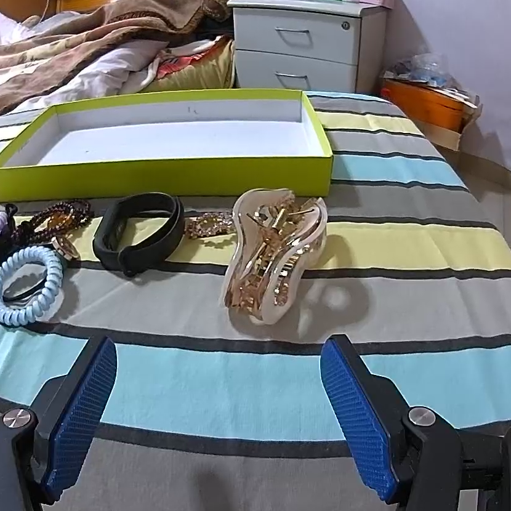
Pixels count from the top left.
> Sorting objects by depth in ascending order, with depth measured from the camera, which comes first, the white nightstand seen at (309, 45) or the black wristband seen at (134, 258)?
the black wristband
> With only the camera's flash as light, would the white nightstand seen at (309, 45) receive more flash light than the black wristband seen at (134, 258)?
no
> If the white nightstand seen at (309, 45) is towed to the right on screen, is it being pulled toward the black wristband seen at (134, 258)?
no
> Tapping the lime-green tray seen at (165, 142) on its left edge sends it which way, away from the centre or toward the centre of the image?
toward the centre
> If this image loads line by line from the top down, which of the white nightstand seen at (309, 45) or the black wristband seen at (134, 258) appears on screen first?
the white nightstand
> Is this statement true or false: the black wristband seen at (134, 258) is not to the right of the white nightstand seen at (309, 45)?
true
